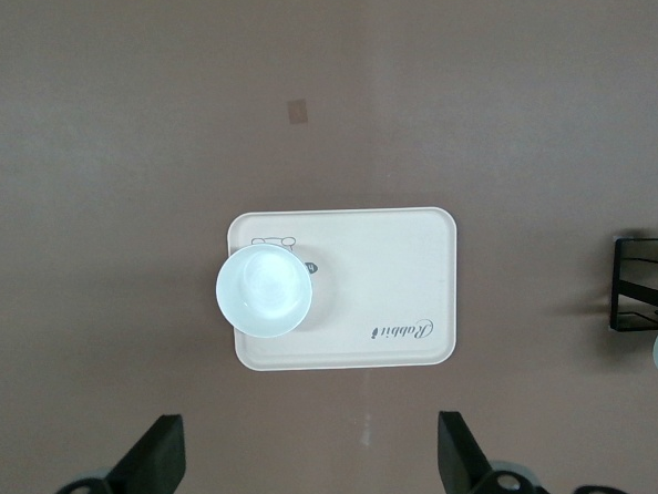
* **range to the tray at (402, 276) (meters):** 0.584
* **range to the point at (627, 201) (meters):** 0.570
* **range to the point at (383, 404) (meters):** 0.608
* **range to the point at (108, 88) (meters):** 0.561
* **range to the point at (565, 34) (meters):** 0.545
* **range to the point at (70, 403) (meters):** 0.614
